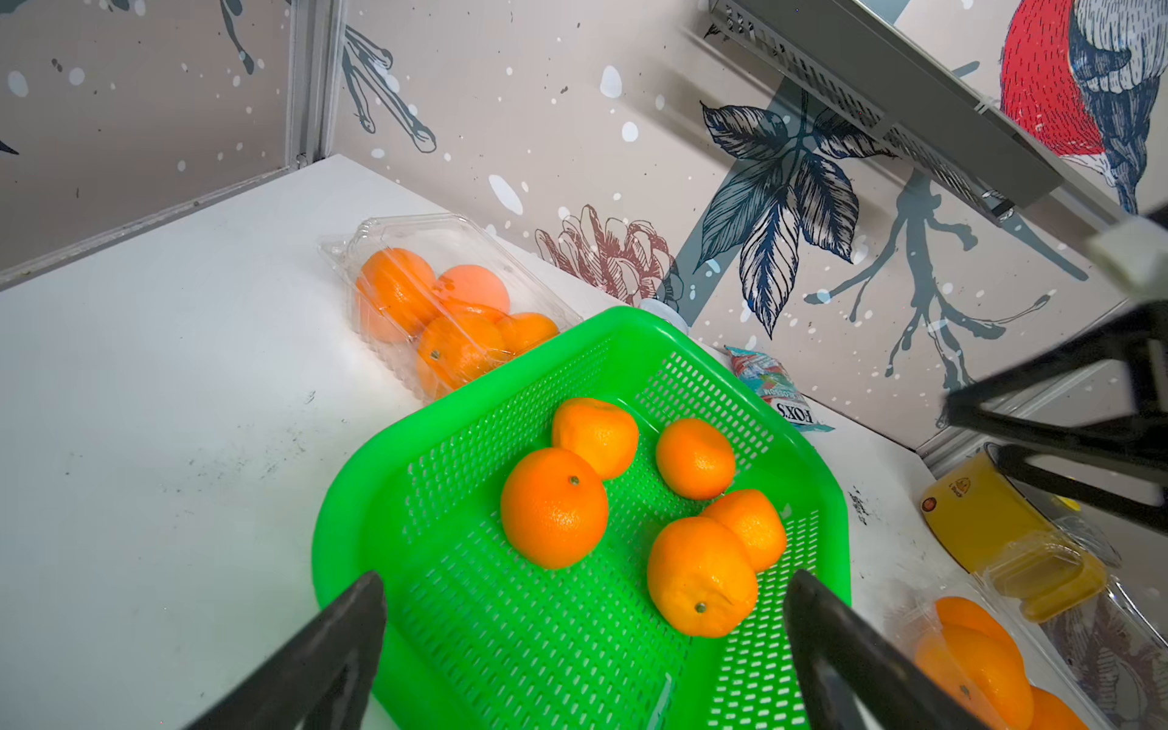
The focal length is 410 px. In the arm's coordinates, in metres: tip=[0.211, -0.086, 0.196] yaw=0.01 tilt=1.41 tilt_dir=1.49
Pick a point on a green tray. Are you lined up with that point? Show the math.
Green tray: at (517, 645)
Going straight down, the gripper lands at: (457, 710)
Gap right in the image ~ 0.053 m
Gap up in the image ~ 0.055 m
Image right, in the arm's axes = (cos(yaw), sin(yaw)) = (cos(0.01), sin(0.01)) = (1.000, 0.010)
Image up, in the arm's axes = (-sin(yaw), cos(yaw)) = (-0.010, 1.000)
Move = gap right * image right + gap up * image up = 0.053 * (1.000, 0.010) + 0.055 * (-0.010, 1.000) = (0.052, 0.056) m
New position = tip + move = (0.211, -0.086) + (0.052, 0.056) = (0.263, -0.030) m
Length of the move = sqrt(0.052**2 + 0.056**2) = 0.076 m
Lined up (within 0.02 m)? 0.076 >= 0.02, so no
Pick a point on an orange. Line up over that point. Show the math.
Orange: at (553, 508)
Going straight down, the gripper lands at: (457, 710)
Gap right in the image ~ 0.047 m
Gap up in the image ~ 0.110 m
Image right, in the arm's axes = (cos(yaw), sin(yaw)) = (cos(0.01), sin(0.01)) = (1.000, 0.010)
Image up, in the arm's axes = (-sin(yaw), cos(yaw)) = (-0.010, 1.000)
Move = gap right * image right + gap up * image up = 0.047 * (1.000, 0.010) + 0.110 * (-0.010, 1.000) = (0.046, 0.110) m
New position = tip + move = (0.211, -0.086) + (0.046, 0.110) = (0.257, 0.024) m
Length of the move = sqrt(0.046**2 + 0.110**2) = 0.119 m
Lined up before the move (within 0.02 m)? 0.119 >= 0.02, so no
